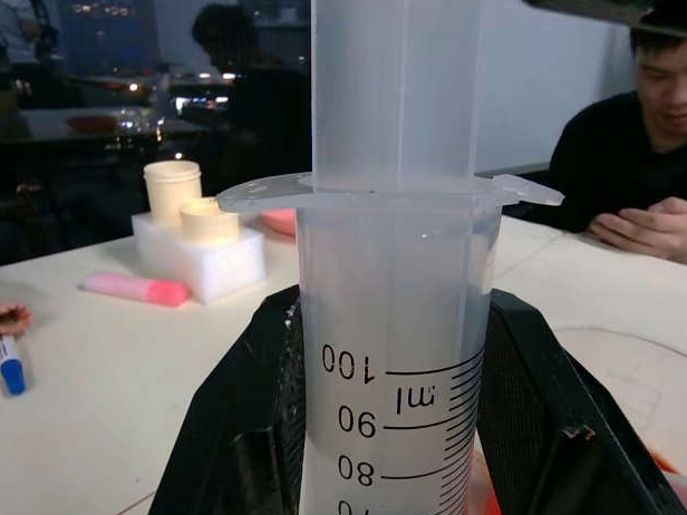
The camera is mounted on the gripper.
> Which is closer to where the photo was taken from, the spot at pixel 477,421 or the spot at pixel 669,252?
spot at pixel 477,421
> Let me know the depth of the marked barrel @ 395,329. Measure in inches. Just the number.
2.8
> Is the spot at pixel 410,486 less than 2 inches away from where the picture was taken?
No
> Guess how far the spot at pixel 389,367 is from the lens. Measure in inches. Just the number.
2.8
> Length of the straight line joining the spot at pixel 389,87 and the marked barrel @ 395,329, in inches? Just the number.
1.5
